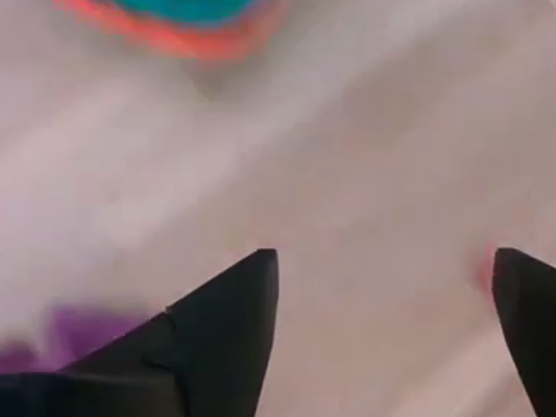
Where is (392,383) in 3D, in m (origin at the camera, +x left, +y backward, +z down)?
(-0.079, -0.332, 0.120)

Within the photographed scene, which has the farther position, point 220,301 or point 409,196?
point 409,196

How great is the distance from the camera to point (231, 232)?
327mm

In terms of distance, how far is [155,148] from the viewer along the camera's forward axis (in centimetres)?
32.5

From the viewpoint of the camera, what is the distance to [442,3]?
33.8cm

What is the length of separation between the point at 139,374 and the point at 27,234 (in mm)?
294

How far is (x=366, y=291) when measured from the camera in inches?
13.06

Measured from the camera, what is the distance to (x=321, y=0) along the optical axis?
333mm

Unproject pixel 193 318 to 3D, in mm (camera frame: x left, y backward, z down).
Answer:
(12, -75, 16)

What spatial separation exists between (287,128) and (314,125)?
0.019m

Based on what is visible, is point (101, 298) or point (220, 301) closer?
point (220, 301)

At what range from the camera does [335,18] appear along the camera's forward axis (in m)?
0.333

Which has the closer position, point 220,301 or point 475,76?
point 220,301

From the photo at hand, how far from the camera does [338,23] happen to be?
33.3 centimetres

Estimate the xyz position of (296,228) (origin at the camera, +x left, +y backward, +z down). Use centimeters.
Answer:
(-1.3, -33.0, 1.3)

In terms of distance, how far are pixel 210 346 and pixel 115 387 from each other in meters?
0.022

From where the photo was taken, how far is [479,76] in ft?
1.111

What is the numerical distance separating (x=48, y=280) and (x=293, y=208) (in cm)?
15.6

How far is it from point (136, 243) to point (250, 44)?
0.150 meters

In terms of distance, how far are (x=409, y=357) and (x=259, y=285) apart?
0.906 ft

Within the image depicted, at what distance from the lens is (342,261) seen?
33.1cm
